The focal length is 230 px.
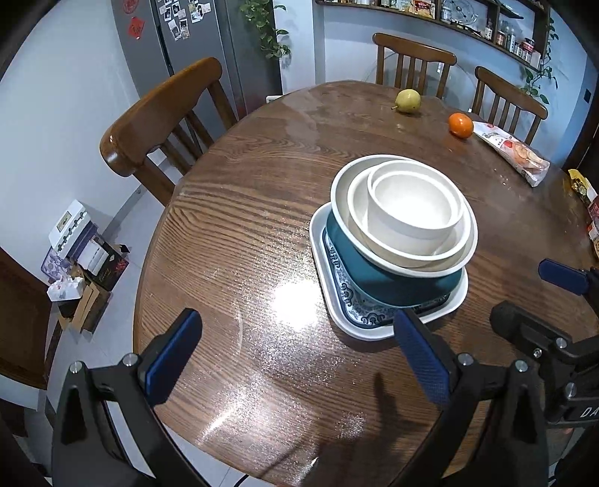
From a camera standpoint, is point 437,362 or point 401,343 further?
point 401,343

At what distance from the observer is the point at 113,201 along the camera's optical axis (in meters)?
1.243

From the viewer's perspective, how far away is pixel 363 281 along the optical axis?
0.178 m

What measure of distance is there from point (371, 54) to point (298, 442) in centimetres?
160.5

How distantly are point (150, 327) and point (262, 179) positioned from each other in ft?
0.779

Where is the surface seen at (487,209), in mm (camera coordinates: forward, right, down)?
(263, 285, -54)

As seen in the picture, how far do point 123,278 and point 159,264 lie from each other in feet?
4.140

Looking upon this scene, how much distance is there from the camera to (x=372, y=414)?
151 millimetres

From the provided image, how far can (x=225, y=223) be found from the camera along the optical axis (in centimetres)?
27.0

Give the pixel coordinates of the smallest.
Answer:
[416,209]

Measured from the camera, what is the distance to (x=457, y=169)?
31.1 cm

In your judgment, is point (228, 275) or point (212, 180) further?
point (212, 180)

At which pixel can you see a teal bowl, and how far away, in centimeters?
[396,288], 16.9 centimeters

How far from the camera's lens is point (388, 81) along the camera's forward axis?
1.039m

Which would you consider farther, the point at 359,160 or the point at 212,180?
the point at 212,180

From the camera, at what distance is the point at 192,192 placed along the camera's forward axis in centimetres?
30.6

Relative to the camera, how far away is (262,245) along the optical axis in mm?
249

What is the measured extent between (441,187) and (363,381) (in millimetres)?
187

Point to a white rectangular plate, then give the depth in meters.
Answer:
(378, 331), 0.178 meters

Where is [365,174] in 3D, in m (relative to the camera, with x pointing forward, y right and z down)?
(0.204, 0.062, -0.067)

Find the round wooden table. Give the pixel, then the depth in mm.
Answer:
(232, 232), 262 mm
